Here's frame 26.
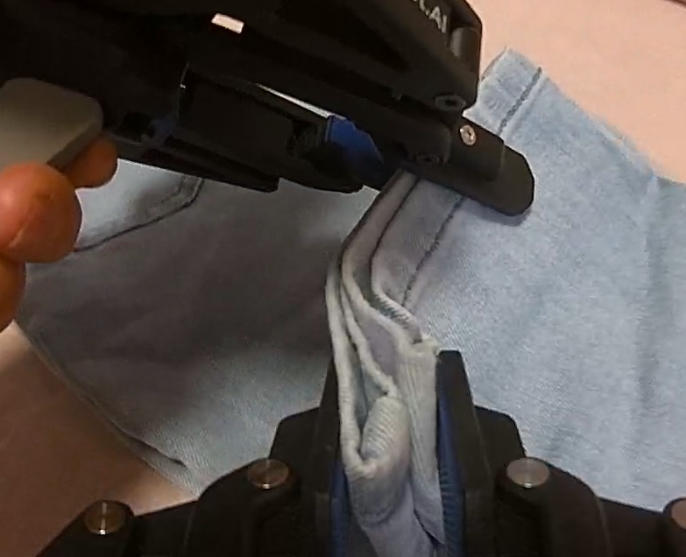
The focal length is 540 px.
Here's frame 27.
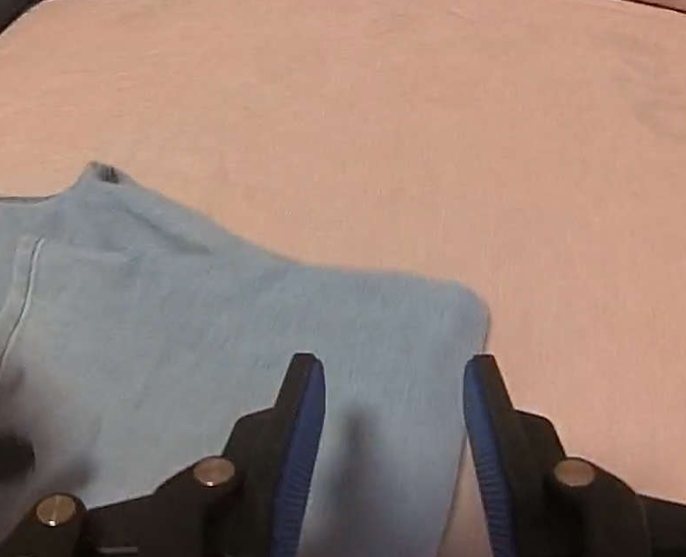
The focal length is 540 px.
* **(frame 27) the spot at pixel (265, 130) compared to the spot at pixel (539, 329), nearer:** spot at pixel (539, 329)
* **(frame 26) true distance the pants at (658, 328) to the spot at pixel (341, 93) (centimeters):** 12.9
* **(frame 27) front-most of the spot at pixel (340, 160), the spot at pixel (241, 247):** spot at pixel (241, 247)
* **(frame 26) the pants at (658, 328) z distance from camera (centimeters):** 15.8
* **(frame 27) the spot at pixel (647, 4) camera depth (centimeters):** 33.8
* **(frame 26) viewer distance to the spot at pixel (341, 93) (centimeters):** 10.7
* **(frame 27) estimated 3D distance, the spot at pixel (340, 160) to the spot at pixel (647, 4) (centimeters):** 28.8
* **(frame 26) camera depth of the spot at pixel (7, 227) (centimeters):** 8.0
